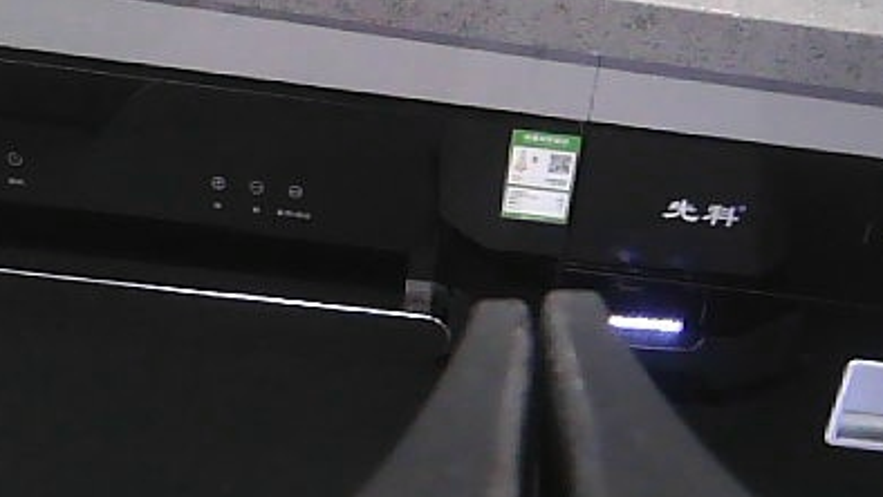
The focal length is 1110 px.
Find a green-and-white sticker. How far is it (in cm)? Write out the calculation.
Position in the image: (541, 155)
Edges: (508, 172), (572, 181)
Size in the image = sqrt((572 - 508)**2 + (181 - 172)**2) = 65 px
Physical size ~ 4.2 cm
Depth = focal length * physical size / size in the image = 1110 * 4.2 / 65 = 71.7 cm
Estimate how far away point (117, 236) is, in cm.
72.9
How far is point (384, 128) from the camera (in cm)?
70.5
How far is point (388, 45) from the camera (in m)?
0.68
